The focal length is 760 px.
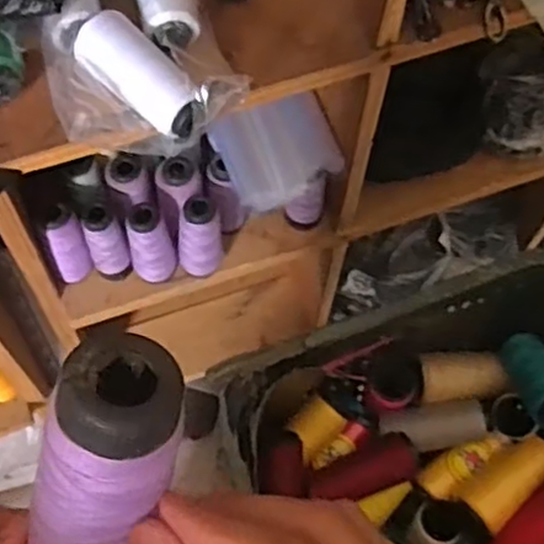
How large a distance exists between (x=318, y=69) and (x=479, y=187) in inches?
14.19

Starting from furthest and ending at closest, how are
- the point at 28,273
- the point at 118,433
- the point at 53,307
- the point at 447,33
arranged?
the point at 53,307 → the point at 28,273 → the point at 447,33 → the point at 118,433

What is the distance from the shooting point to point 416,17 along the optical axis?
60.8 cm

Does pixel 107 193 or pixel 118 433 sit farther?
pixel 107 193

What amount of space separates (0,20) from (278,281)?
2.225 feet

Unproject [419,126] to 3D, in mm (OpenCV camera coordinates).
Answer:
(158, -158, 832)

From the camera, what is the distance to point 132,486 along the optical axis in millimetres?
194

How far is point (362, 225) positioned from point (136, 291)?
27.0cm

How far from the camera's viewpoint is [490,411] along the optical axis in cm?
77.3

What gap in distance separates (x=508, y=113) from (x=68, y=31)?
19.40 inches

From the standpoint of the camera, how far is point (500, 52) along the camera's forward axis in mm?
828

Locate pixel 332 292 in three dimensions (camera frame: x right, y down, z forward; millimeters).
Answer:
(78, 26, 992)

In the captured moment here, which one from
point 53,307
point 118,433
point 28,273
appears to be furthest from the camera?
point 53,307

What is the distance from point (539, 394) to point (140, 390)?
1.958 feet

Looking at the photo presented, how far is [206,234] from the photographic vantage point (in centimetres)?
76.4

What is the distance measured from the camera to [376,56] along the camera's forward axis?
0.612m

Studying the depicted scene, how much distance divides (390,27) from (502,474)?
439mm

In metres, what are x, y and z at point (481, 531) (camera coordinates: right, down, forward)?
(0.199, 0.248, 0.747)

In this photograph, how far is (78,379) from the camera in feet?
0.600

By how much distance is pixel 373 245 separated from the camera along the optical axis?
103.1cm

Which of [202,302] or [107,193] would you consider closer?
[107,193]

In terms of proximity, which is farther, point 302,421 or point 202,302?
point 202,302

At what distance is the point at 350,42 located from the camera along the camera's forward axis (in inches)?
24.47
